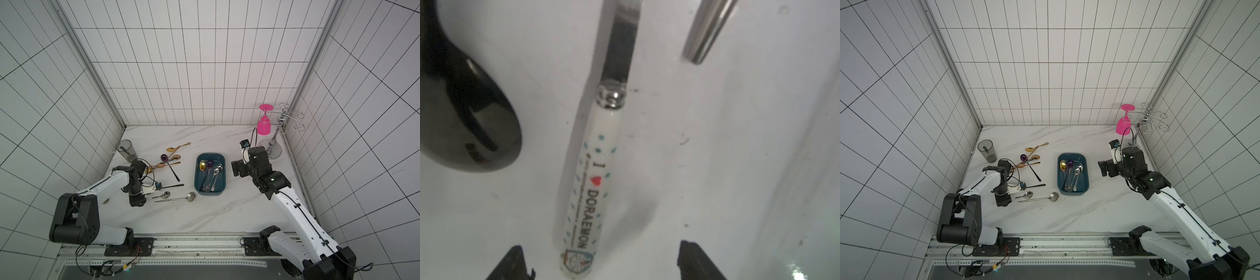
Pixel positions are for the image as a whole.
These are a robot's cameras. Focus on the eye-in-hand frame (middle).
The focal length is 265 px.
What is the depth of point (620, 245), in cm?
11.8
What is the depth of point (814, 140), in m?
0.092
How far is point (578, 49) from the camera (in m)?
0.072
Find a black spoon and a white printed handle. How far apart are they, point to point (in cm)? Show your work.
Black spoon: pixel (447, 121), depth: about 8.2 cm
White printed handle: pixel (585, 195), depth: about 8.9 cm
Gap across the image: about 4.9 cm
Depth gap = 8.9 - 8.2 = 0.7 cm
Straight-line distance = sqrt(gap across the image^2 + depth gap^2) = sqrt(4.9^2 + 0.7^2) = 4.9 cm
